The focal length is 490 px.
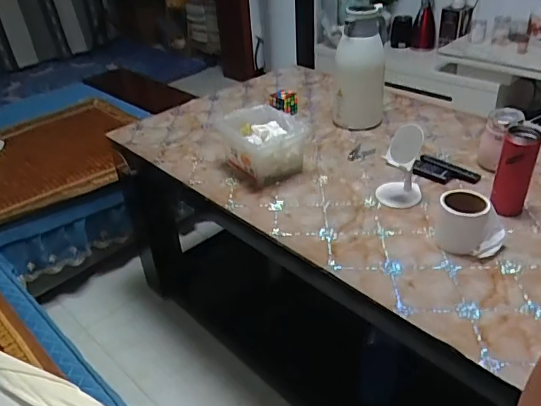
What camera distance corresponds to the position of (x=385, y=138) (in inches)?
56.70

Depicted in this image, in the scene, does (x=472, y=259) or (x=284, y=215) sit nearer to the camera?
(x=472, y=259)

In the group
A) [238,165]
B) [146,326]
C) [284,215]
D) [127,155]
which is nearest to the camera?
[284,215]

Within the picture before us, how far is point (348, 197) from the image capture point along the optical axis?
111.6 centimetres

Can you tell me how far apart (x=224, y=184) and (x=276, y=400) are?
0.642 m

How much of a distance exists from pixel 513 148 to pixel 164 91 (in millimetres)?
1529

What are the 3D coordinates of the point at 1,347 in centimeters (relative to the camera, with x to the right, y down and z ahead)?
(-57.8, 31.0, 105.0)

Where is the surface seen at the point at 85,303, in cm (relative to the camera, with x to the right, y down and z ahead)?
(-65.5, 35.6, 172.9)

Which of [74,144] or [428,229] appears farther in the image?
[74,144]

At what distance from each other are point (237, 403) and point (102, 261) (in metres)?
0.753

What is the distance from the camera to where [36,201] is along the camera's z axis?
60.20 inches

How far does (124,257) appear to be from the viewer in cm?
185.7

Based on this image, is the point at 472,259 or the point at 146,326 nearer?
the point at 472,259

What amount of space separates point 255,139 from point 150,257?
2.988 ft

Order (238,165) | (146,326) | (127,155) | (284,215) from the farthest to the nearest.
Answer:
(146,326)
(127,155)
(238,165)
(284,215)

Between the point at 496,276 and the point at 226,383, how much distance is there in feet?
2.792

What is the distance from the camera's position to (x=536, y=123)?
248.1 centimetres

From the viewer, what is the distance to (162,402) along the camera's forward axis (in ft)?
4.703

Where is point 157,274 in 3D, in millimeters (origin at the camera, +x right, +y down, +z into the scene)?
(-432, 275, 1877)

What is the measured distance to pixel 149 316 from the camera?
169.0 centimetres

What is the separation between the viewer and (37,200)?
1.532 metres

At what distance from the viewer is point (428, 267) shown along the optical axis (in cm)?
92.1

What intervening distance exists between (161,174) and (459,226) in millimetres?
718
